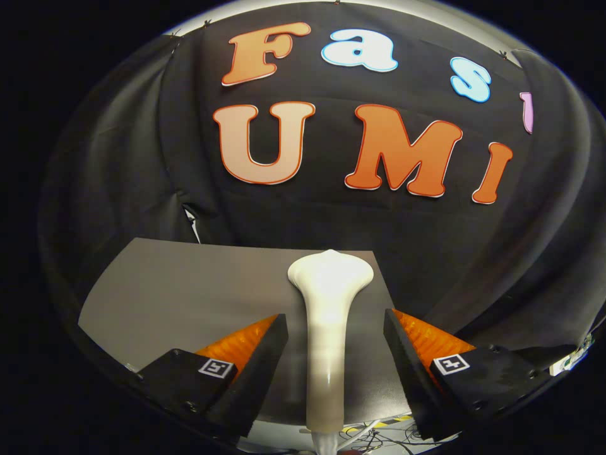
The distance between the lens and the spot at pixel column 373, row 371 is 145 mm.
The distance between the lens and the spot at pixel column 287, row 151 is 630 mm.
Along the camera's viewing axis, the spot at pixel column 170, row 179 is 651 mm out.
The Euclidean distance from the spot at pixel column 373, row 371 to the spot at pixel column 287, row 151 measures 675 mm.
Comparing the spot at pixel column 331, row 229 and the spot at pixel column 289, row 349, the smaller distance from the camera belongs to the spot at pixel column 289, row 349.
The 3D distance between the spot at pixel column 254, row 175 and the spot at pixel column 170, row 179 comes to 356 mm.
